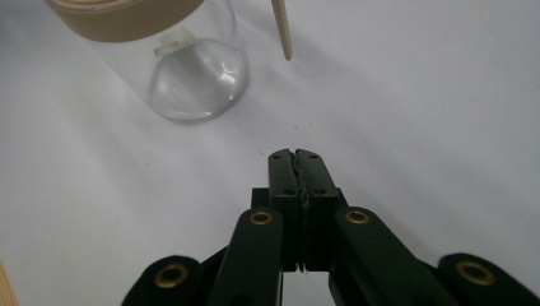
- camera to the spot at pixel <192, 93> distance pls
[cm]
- around 17 cm
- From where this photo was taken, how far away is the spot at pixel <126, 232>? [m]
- around 0.16 m
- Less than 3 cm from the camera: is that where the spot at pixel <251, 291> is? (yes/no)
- no
